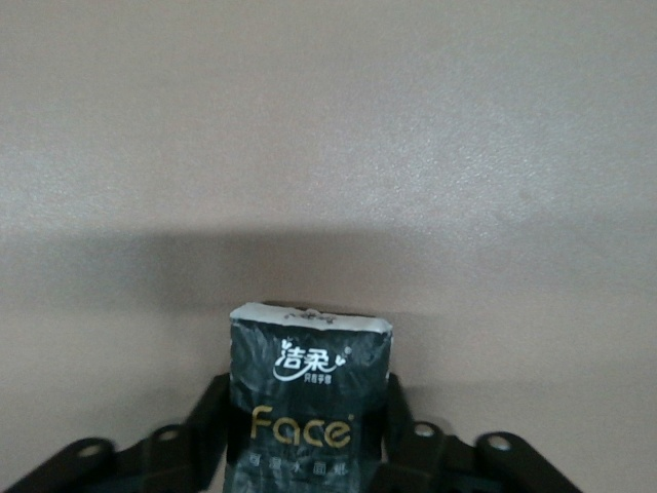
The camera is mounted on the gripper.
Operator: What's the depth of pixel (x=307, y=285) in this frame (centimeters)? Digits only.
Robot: 14.6
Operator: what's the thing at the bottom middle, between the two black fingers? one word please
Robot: tissues
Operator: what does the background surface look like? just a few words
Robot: plain, slightly shiny beige-grey surface
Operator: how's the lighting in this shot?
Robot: it's fairly dim, with a soft sheen on the surface and a blurry shadow across the middle.
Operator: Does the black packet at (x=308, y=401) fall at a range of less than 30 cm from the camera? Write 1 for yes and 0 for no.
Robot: 1
